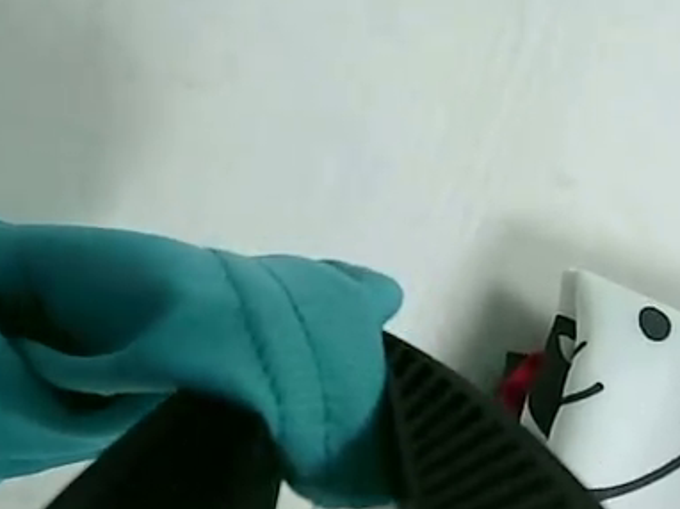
Is it more than 50 centimeters from the camera to pixel [597, 13]? (yes/no) no
Which one's further back, pixel [121, 2] or pixel [202, 271]? pixel [121, 2]
Estimate depth: pixel [371, 452]. [cm] Just the number. 12.1
how far away is pixel [435, 255] from the camera in this shot
[cm] Just the number. 24.2
Checking: how far is pixel [602, 25] from my camera right now in cm? Just the number. 25.2
